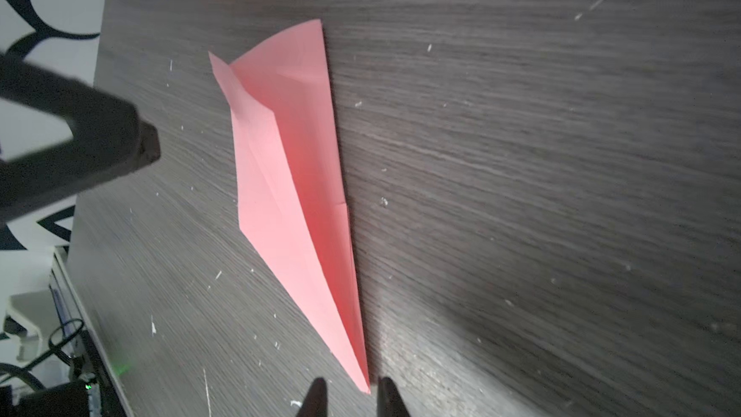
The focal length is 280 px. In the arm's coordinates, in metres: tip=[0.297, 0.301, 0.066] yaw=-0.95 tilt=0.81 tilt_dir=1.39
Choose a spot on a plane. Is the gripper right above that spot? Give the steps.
Plane: at (299, 182)
Going straight down, the gripper lands at: (411, 349)
Offset right in the picture ≈ -0.064 m
Offset up in the picture ≈ 0.081 m
Picture right, in the arm's axes = (cos(yaw), sin(yaw)) = (cos(-0.95), sin(-0.95)) = (0.582, -0.813)
Picture up, in the arm's axes = (-sin(yaw), cos(yaw)) = (0.813, 0.582)
Move = offset right * picture right + offset up * picture up = -0.064 * (0.582, -0.813) + 0.081 * (0.813, 0.582) = (0.029, 0.099) m
Target = tip + move = (0.297, 0.301) + (0.029, 0.099) = (0.326, 0.400) m
Length of the move = sqrt(0.029^2 + 0.099^2) = 0.103 m
Lined up (within 0.02 m)? 0.103 >= 0.02, so no
